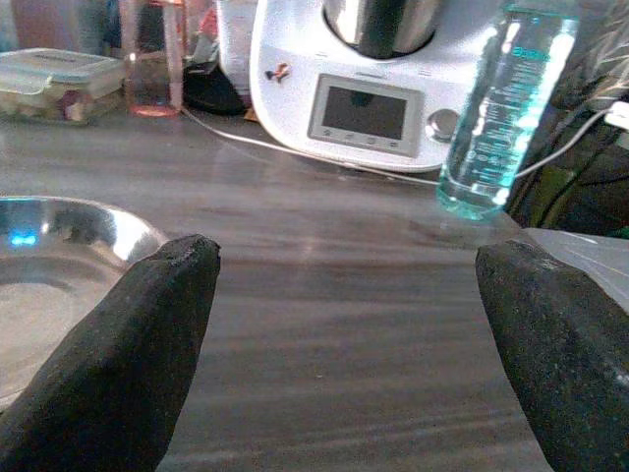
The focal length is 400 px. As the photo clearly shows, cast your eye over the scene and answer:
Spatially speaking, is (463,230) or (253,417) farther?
(463,230)

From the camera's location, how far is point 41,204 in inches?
8.76

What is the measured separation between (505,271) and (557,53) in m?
0.307

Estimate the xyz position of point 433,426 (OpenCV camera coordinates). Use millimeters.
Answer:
(53, 86, 172)

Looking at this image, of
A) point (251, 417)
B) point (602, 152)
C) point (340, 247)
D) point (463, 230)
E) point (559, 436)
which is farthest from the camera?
point (602, 152)

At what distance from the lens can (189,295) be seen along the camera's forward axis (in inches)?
3.13

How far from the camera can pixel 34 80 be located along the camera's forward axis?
0.398 meters

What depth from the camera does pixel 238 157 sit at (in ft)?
1.434

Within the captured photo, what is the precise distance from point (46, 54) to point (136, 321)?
54.4 cm

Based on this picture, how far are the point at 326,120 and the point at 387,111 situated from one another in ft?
0.228

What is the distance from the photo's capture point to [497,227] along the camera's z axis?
38.4 centimetres

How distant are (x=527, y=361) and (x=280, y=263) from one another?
7.85 inches

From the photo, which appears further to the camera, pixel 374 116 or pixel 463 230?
pixel 374 116

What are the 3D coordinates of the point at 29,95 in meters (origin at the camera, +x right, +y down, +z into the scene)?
(-0.287, -0.134, 0.403)

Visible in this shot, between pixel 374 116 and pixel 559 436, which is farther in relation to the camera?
pixel 374 116

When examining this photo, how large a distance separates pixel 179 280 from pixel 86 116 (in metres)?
0.461

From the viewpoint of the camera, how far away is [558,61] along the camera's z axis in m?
0.316

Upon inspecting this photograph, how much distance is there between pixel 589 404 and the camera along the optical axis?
62 mm

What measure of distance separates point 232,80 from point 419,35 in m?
0.281

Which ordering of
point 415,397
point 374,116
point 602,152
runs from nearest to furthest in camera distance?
point 415,397 < point 374,116 < point 602,152

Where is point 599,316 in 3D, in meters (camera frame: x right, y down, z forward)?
(0.047, 0.015, 0.065)

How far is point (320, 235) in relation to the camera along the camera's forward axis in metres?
0.310

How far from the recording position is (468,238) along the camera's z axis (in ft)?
1.157
